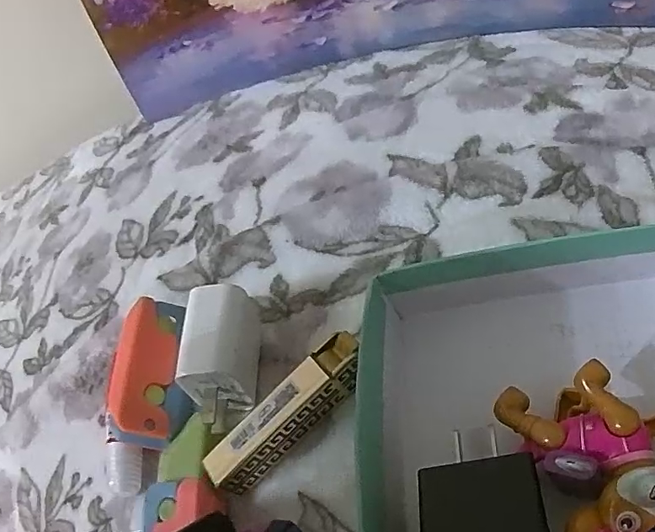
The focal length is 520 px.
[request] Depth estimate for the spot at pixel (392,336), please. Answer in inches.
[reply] 8 in
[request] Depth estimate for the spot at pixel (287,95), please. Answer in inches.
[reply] 15 in
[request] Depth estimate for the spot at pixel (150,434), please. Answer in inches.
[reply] 9 in
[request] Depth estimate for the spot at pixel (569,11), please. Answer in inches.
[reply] 12 in
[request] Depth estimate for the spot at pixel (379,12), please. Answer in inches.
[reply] 14 in
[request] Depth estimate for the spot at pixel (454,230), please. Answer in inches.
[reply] 9 in
